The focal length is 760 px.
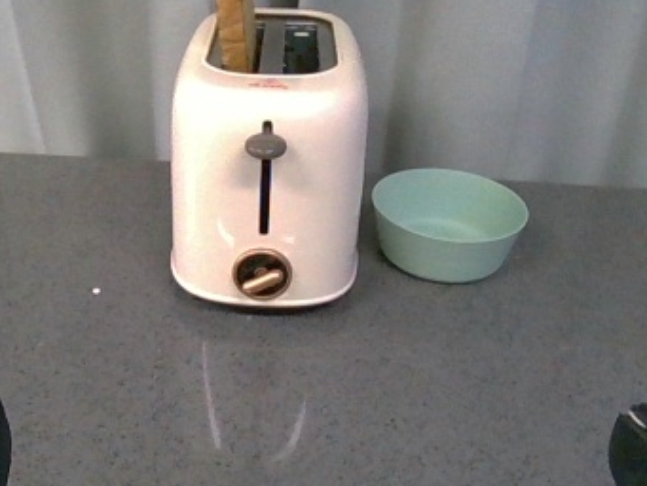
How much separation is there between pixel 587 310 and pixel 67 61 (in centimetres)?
50.5

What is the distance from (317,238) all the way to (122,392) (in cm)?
16.0

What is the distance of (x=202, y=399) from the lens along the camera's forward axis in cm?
45.8

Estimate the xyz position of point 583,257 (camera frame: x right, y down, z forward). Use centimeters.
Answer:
(21.2, 1.2, 65.0)

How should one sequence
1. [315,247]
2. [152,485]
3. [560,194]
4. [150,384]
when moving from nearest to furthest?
1. [152,485]
2. [150,384]
3. [315,247]
4. [560,194]

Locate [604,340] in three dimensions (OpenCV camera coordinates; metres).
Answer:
(0.193, 0.068, 0.547)

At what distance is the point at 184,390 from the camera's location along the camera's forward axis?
0.465m

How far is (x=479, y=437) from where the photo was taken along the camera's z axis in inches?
17.78

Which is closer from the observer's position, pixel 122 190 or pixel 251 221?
pixel 251 221

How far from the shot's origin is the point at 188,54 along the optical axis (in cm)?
51.4

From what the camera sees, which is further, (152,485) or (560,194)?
(560,194)

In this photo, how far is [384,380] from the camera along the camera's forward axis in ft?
1.606

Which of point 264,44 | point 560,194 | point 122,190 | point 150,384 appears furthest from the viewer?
point 560,194

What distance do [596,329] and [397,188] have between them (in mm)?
199

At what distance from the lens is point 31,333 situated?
1.644 ft

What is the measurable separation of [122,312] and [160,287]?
0.132ft

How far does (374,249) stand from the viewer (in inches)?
25.09

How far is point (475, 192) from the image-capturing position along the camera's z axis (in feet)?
2.195

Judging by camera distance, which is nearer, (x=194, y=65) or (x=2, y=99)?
(x=194, y=65)

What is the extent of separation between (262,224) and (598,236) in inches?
13.38

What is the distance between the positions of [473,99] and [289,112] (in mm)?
306

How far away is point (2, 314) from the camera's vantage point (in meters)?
0.518

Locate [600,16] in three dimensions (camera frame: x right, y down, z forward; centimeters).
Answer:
(24.1, -19.9, 70.0)
